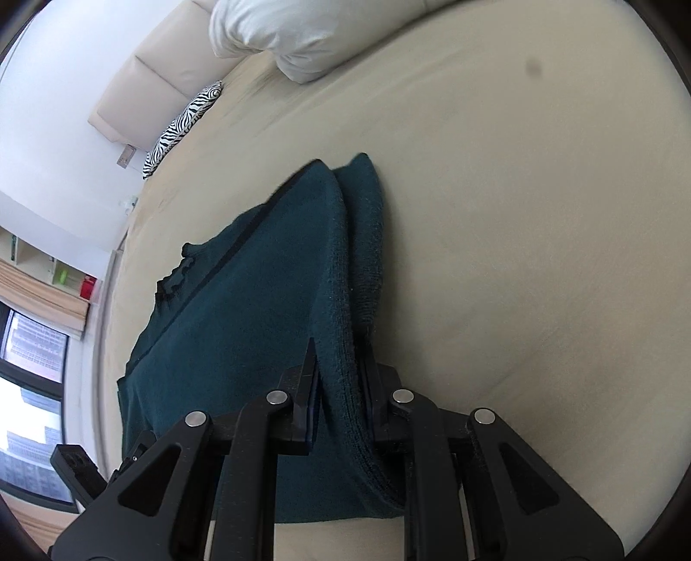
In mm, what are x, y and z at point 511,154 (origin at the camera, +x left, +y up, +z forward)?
(-110, 79, 133)

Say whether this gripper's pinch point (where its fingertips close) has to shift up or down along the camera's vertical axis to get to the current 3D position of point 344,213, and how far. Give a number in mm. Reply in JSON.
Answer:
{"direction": "up", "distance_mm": 75}

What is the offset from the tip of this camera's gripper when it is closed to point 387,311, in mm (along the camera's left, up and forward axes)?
(-25, 17, 14)

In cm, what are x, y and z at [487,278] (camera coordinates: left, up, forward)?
(-7.4, -0.1, 12.0)

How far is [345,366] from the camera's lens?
0.305ft

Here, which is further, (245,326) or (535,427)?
(245,326)

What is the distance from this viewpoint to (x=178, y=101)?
41.85 inches

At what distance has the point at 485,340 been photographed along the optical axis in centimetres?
11.0

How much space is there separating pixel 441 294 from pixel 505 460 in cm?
9.2

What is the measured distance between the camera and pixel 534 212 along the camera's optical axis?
0.115 meters

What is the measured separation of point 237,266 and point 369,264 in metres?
0.128

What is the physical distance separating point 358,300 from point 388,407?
6.3 centimetres

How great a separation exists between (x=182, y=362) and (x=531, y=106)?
0.366 meters

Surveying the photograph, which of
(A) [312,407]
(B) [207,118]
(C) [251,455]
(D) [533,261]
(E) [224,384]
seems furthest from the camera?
(B) [207,118]

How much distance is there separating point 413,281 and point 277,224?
0.399 ft

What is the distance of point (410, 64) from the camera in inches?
8.79

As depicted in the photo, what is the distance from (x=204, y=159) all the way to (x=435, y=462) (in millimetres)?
597

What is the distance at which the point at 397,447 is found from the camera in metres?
0.061

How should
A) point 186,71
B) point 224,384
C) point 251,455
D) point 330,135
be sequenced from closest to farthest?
point 251,455, point 224,384, point 330,135, point 186,71

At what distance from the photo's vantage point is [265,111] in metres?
0.389

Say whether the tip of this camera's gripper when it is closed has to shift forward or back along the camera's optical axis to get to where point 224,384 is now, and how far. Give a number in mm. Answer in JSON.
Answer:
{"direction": "forward", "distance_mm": 37}

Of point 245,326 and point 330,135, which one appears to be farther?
point 330,135

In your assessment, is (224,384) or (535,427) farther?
(224,384)

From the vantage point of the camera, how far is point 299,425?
66mm

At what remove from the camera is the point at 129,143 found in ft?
3.695

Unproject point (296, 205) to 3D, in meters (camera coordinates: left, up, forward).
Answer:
(0.035, 0.056, 0.203)

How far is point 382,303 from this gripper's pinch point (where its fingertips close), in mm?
36
